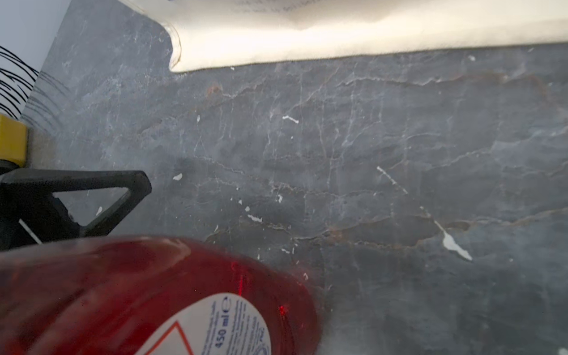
Determine whether the surface at (526, 311) or the surface at (497, 190) is closer to the camera.

The surface at (526, 311).

So how far away from us is the surface at (410, 61) in this picture? Measure in cm.

19.6 centimeters.

From the surface at (382, 199), how far is the surface at (526, 311)? Measure in cm.

8.0 centimeters.

The surface at (382, 199) closer than 8.3 centimeters to the lens?

No.

Which is closer to the camera if you compare the surface at (437, 91) and the surface at (302, 84)?

The surface at (437, 91).

